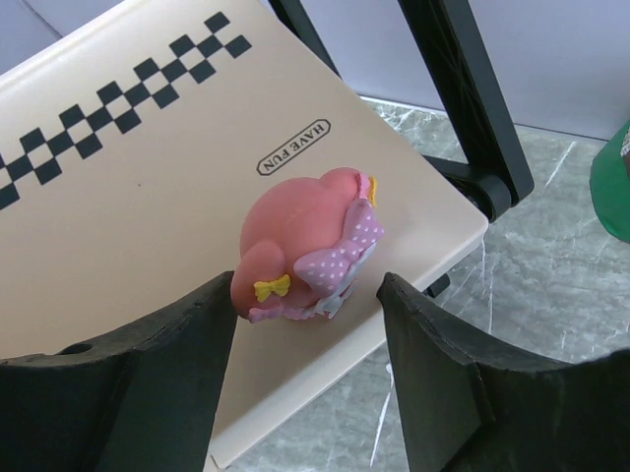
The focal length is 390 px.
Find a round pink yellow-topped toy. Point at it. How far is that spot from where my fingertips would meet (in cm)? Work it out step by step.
Where the fingertips would meet: pixel (308, 281), depth ~ 14.9 cm
Round pink yellow-topped toy: pixel (311, 231), depth ~ 10.6 cm
Ahead = object depth - fingertip depth = 10.6 - 14.9 = -4.3 cm
Right of the fingertips ~ 0.2 cm
Down from the fingertips ~ -1.9 cm
Total distance = sqrt(ahead**2 + right**2 + down**2) = sqrt((-4.3)**2 + 0.2**2 + (-1.9)**2) = 4.7 cm
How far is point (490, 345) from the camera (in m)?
0.079
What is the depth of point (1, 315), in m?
0.172
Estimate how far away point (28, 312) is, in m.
0.171
